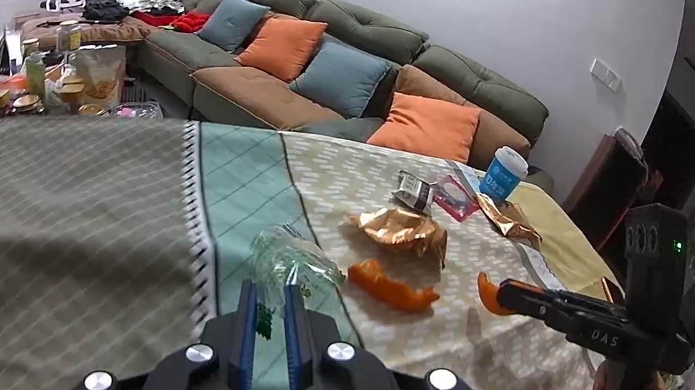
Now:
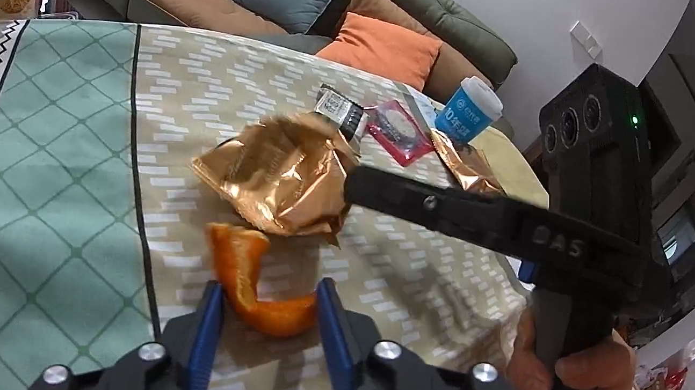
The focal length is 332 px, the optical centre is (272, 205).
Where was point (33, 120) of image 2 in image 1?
[236, 196]
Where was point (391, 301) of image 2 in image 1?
[462, 300]
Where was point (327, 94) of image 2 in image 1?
[405, 177]
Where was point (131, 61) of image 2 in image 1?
[284, 159]
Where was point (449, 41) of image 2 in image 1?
[486, 106]
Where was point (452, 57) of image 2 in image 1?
[490, 122]
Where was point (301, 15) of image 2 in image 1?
[353, 100]
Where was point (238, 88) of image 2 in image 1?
[352, 178]
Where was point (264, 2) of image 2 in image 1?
[319, 90]
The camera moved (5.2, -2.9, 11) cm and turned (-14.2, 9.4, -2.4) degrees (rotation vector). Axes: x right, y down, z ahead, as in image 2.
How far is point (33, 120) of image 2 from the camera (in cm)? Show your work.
In image 1: (236, 196)
Lens distortion: too large to triangulate
Depth ≈ 12.8 cm
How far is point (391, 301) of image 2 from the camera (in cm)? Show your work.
In image 1: (462, 300)
Lens distortion: too large to triangulate
Depth ≈ 16.1 cm
